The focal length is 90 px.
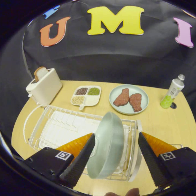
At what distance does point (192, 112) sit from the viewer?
1.592 ft

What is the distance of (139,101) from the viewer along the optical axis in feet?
1.337

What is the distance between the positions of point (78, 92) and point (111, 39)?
43.0cm

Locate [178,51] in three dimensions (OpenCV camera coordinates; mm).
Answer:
(497, -376, 300)

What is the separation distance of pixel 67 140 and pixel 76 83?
18.11 inches

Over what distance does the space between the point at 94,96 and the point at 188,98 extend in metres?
0.908

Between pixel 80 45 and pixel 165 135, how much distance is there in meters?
0.771

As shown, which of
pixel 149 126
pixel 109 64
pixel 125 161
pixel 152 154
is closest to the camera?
pixel 152 154

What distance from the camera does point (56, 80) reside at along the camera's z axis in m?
0.521

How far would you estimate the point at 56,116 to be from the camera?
0.416 m

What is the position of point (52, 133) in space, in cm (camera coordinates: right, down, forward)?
(-23.4, 18.7, 34.6)

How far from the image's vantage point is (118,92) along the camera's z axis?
49.2 centimetres

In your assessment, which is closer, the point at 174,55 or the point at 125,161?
the point at 125,161

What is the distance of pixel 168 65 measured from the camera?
423mm

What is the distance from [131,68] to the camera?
21.32 inches

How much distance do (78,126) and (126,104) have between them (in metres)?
0.256

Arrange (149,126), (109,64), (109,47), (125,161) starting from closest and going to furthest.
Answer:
(125,161) → (149,126) → (109,47) → (109,64)

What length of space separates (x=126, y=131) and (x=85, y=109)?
9.20 inches

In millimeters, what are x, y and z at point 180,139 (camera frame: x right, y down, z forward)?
(358, 220, 214)

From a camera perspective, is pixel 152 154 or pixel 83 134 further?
pixel 83 134

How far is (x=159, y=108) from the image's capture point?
14.51 inches

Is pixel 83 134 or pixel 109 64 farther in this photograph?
pixel 109 64

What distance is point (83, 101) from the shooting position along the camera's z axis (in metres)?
0.458
